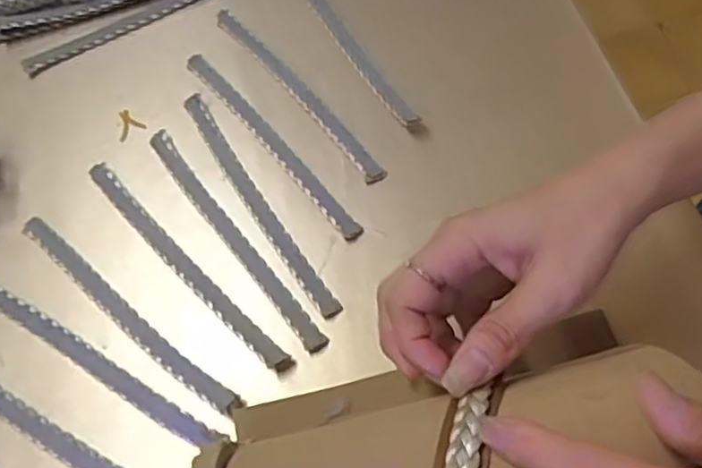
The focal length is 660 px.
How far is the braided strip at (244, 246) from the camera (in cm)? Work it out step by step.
Opposite edges: (154, 136), (320, 350)
Actual size ≈ 17.0 cm
Apparent size = sqrt((320 - 154)^2 + (350 - 136)^2) = 271 px
Distance = focal length * actual size / apparent size = 660 * 17.0 / 271 = 41.4 cm
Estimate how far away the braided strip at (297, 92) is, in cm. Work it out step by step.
Opposite edges: (221, 10), (381, 181)
Actual size ≈ 16.5 cm
Apparent size = sqrt((381 - 221)^2 + (181 - 10)^2) = 234 px
Distance = focal length * actual size / apparent size = 660 * 16.5 / 234 = 46.5 cm
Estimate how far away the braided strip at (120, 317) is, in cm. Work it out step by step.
Opposite edges: (26, 225), (233, 412)
Actual size ≈ 16.3 cm
Apparent size = sqrt((233 - 26)^2 + (412 - 225)^2) = 279 px
Distance = focal length * actual size / apparent size = 660 * 16.3 / 279 = 38.6 cm
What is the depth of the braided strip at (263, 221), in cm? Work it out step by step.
Opposite edges: (188, 98), (333, 317)
Actual size ≈ 16.7 cm
Apparent size = sqrt((333 - 188)^2 + (317 - 98)^2) = 263 px
Distance = focal length * actual size / apparent size = 660 * 16.7 / 263 = 41.9 cm
